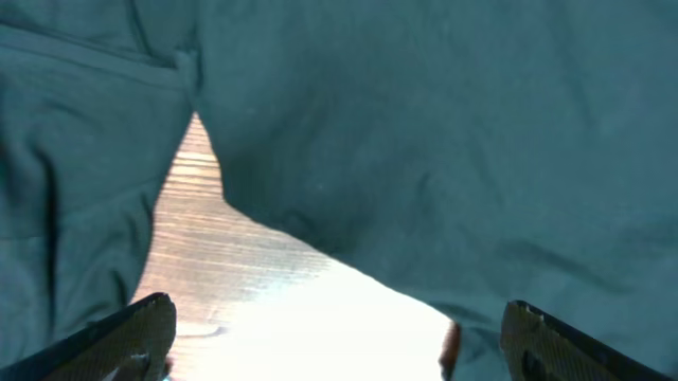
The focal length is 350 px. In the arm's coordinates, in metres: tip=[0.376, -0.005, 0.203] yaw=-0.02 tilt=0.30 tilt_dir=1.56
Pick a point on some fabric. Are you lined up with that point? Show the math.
Fabric: pixel (443, 131)
Spot straight below the gripper: (339, 194)
Gap right in the image ≈ 0.087 m
Gap up in the image ≈ 0.055 m
Image right, in the arm's axes = (cos(yaw), sin(yaw)) = (cos(-0.02), sin(-0.02)) = (1.000, -0.020)
Image up, in the arm's axes = (-sin(yaw), cos(yaw)) = (0.020, 1.000)
Move = gap right × image right + gap up × image up = 0.087 × (1.000, -0.020) + 0.055 × (0.020, 1.000) = (0.088, 0.053) m
Target = tip + move = (0.376, -0.005) + (0.088, 0.053) = (0.464, 0.048) m
Length of the move = √(0.088² + 0.053²) = 0.103 m
Lined up (within 0.02 m)? 0.103 ≥ 0.02, so no
